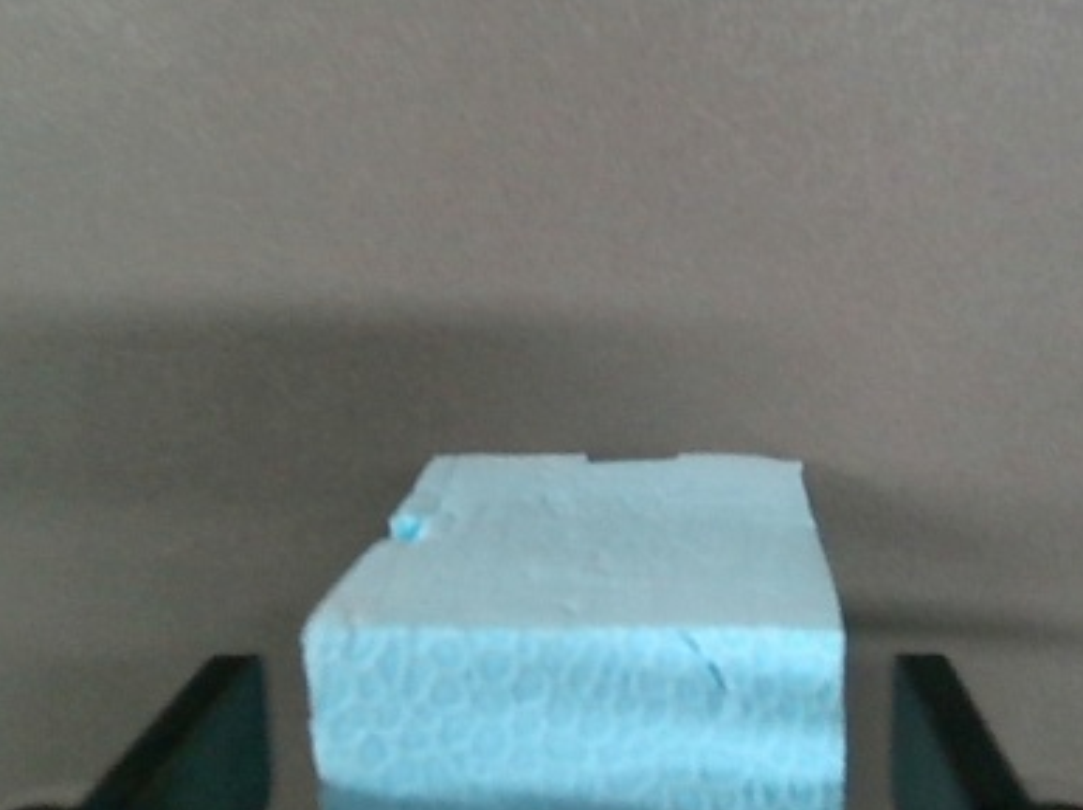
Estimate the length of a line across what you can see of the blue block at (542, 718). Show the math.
True size ≈ 5.6 cm
Edges: (313, 718), (842, 718)
Apparent size = 842 - 313 = 529 px
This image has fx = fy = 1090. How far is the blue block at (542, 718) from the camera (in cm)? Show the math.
Depth = focal length × true size / apparent size = 1090 × 5.6 / 529 = 11.5 cm
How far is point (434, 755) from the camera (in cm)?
11.6
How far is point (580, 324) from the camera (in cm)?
17.4
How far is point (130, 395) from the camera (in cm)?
17.8
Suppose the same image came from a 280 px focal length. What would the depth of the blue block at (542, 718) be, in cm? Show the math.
Depth = focal length × true size / apparent size = 280 × 5.6 / 529 = 3.0 cm
